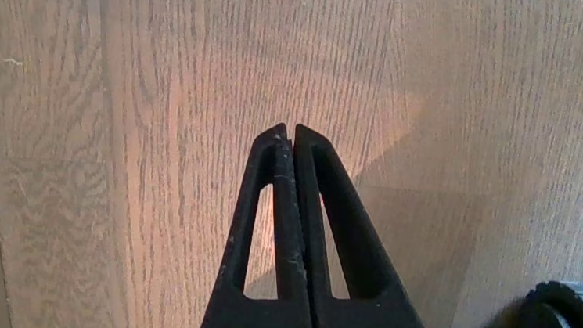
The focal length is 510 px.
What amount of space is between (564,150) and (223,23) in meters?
0.35

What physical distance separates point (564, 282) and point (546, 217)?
66 millimetres

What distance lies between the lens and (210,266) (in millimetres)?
546

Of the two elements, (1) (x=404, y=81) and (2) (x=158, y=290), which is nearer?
(1) (x=404, y=81)

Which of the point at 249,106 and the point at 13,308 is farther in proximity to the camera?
the point at 13,308

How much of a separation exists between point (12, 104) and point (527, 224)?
0.53 m

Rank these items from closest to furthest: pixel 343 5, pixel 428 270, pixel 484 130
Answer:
1. pixel 343 5
2. pixel 484 130
3. pixel 428 270

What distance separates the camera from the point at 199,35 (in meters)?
0.45

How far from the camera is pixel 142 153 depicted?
491 mm

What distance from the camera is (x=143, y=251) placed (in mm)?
533

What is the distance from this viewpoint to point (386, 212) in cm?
53.6

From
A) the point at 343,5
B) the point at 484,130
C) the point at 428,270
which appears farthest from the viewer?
the point at 428,270

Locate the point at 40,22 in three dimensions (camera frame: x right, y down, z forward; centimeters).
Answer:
(-22.3, -12.5, 43.4)

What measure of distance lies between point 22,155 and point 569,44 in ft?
1.71

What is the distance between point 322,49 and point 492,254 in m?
0.29

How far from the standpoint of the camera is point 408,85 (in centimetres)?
48.7

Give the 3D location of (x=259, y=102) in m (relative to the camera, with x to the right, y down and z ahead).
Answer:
(-0.032, -0.058, 0.482)

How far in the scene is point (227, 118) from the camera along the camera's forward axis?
485 millimetres

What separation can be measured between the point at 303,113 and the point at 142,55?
0.520ft

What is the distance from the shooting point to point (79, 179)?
0.49m

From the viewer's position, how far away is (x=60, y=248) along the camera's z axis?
522 millimetres

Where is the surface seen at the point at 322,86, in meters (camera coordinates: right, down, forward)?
(0.026, -0.072, 0.481)
